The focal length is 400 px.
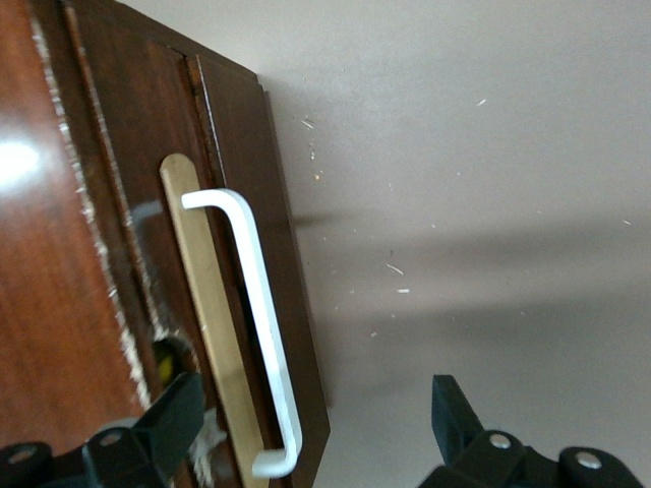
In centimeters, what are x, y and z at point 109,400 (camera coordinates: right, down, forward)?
(-9.5, 6.6, 16.9)

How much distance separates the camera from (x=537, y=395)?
34.1cm

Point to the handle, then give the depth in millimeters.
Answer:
(259, 306), 202 millimeters

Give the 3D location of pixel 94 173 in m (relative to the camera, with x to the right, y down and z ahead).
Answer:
(-0.091, -0.029, 0.152)

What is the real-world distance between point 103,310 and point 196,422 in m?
0.059

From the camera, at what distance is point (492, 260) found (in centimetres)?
32.4

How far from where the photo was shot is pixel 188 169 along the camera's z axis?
20.3 centimetres

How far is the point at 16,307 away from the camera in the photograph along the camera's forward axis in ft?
0.555

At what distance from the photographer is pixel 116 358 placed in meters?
0.163

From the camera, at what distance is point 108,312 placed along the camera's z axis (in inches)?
6.25

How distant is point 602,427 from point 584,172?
0.219 m

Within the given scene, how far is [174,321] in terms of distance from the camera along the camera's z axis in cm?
18.1

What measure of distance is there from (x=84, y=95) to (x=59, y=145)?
22 millimetres

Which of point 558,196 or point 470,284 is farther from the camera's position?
point 470,284

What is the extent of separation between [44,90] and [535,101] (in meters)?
0.303

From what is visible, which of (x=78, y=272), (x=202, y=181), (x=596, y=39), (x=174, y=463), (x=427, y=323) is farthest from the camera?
(x=427, y=323)

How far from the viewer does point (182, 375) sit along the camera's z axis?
0.479ft
